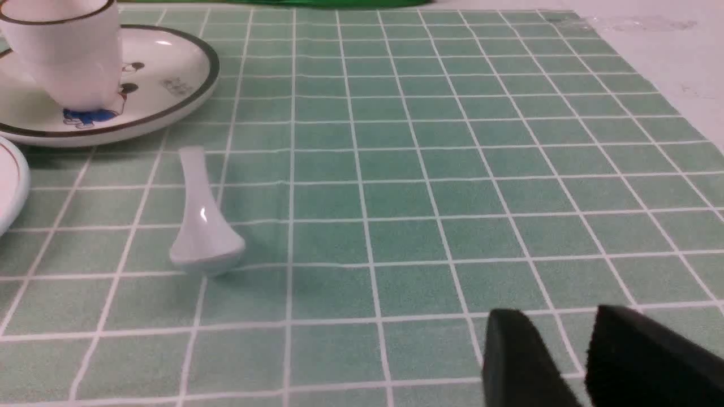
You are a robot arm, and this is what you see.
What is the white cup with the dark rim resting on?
A white plate with a dark rim
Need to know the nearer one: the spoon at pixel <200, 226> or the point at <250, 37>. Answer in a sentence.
The spoon at pixel <200, 226> is nearer the lens.
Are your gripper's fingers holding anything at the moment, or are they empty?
They look empty
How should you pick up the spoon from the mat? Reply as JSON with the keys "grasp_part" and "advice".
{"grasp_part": "handle", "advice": "Close your fingers gently across the narrow handle and lift straight up, since it may be ceramic and could chip."}
